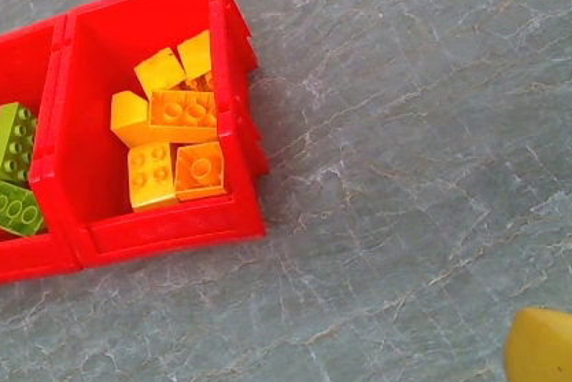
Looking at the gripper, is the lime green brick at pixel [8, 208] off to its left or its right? left
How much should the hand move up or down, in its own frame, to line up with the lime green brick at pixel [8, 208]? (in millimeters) 147 millimeters down
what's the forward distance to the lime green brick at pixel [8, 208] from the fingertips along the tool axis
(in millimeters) around 255 millimeters
